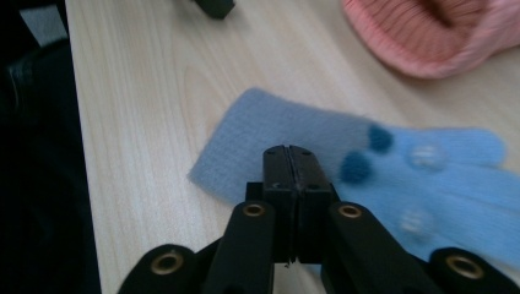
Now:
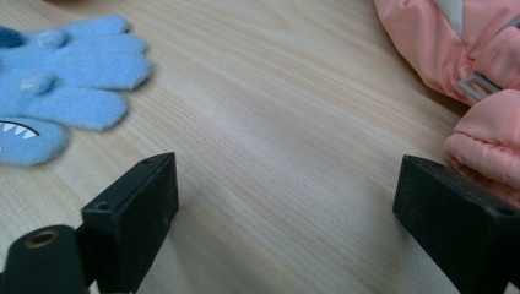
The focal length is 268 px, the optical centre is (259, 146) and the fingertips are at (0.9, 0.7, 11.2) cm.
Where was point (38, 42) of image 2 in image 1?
[414, 159]
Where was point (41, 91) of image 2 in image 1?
[424, 238]
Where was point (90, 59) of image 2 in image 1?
[475, 208]
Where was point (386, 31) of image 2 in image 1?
out of view
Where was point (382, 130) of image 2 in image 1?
out of view
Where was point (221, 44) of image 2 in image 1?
out of view
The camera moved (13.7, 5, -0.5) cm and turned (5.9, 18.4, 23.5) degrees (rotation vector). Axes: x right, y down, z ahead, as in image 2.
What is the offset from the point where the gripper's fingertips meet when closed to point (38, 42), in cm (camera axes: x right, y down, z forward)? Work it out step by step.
In image 1: (414, 159)
Lens distortion: small
Without the rotation = (414, 159) rotated by (-5.9, -18.4, -23.5) degrees = (315, 144)
Shift in x = 315 - 38 = 277 px
Pixels from centre = 315 - 259 = 56 px
Depth = (focal length * move right - pixels from centre * move ahead) / shift = (268 * 13.7 - 56 * (-0.5)) / 277 = (3671.6 - (-28)) / 277 = 3699.6 / 277 = 13.4 cm
Right of the camera ~ -11.2 cm
Down from the camera ~ -5.3 cm
Offset = (right, down, depth) - fingertips = (-11.2, -5.3, 13.4) - (0.9, 0.7, 11.2) = (-12.1, -6.0, 2.2) cm
Would the fingertips close on that exact spot? no
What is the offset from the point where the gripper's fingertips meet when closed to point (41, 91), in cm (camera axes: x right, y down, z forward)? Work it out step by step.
In image 1: (424, 238)
Lens distortion: small
Without the rotation = (424, 238) rotated by (-5.9, -18.4, -23.5) degrees = (351, 204)
Shift in x = 351 - 41 = 310 px
Pixels from centre = 351 - 259 = 92 px
Depth = (focal length * move right - pixels from centre * move ahead) / shift = (268 * 13.7 - 92 * (-0.5)) / 310 = (3671.6 - (-46)) / 310 = 3717.6 / 310 = 12.0 cm
Right of the camera = (x - centre x) * depth / focal length = (41 - 259) * 12.0 / 268 = -9.8 cm
Down from the camera = (y - centre y) * depth / focal length = (91 - 146) * 12.0 / 268 = -2.5 cm
Offset = (right, down, depth) - fingertips = (-9.8, -2.5, 12.0) - (0.9, 0.7, 11.2) = (-10.7, -3.2, 0.8) cm
Would the fingertips close on that exact spot? no
